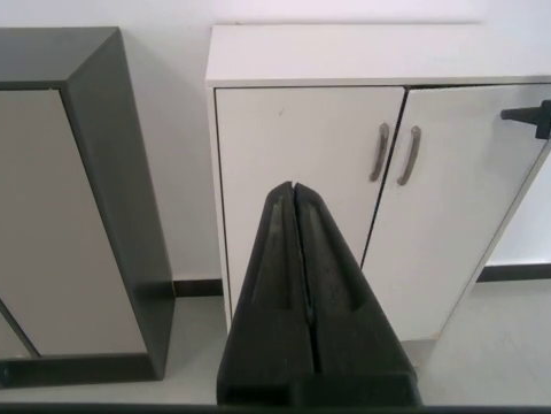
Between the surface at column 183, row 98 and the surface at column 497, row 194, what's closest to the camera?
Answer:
the surface at column 497, row 194
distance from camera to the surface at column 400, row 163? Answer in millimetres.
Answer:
545 millimetres
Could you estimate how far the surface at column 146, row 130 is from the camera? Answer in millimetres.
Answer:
774 millimetres
